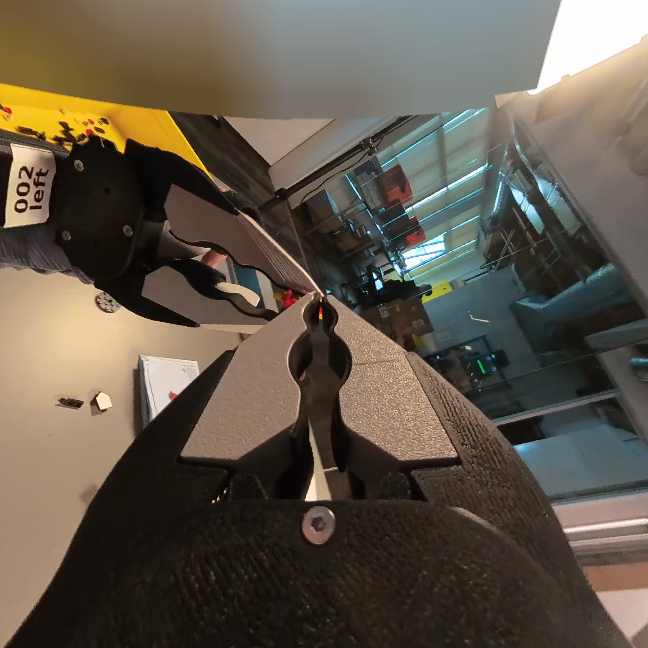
what is distance of the surface at <150, 130> to the camera
Answer in mm. Answer in JSON.
Answer:
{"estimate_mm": 565}
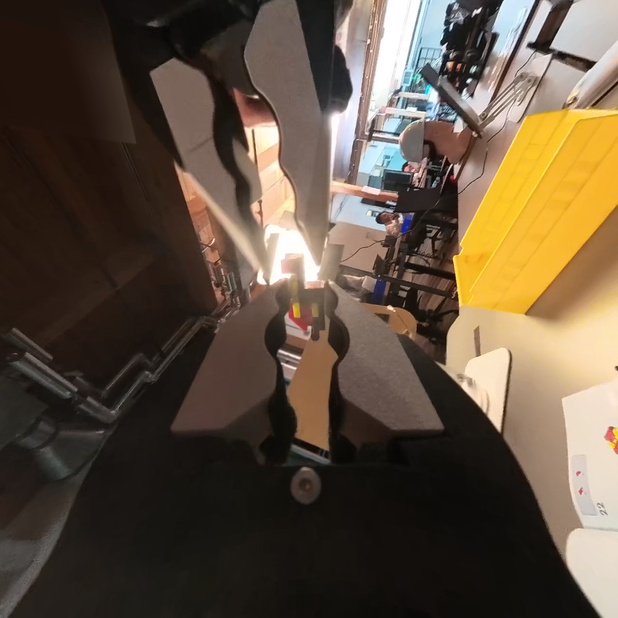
what is distance of the surface at <186, 249> to the camera
Answer in mm. Answer in JSON.
Answer:
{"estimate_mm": 2809}
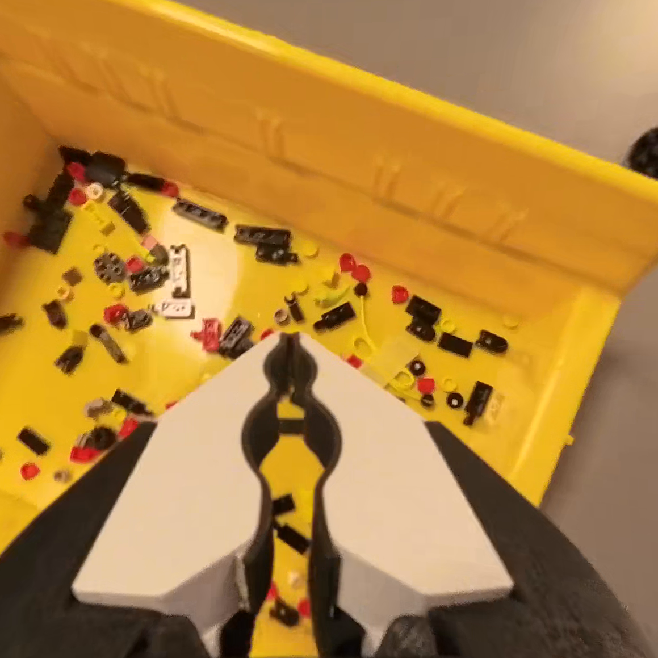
what is distance of the surface at <257, 126> to the camera
Answer in mm. Answer in JSON.
Answer:
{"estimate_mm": 179}
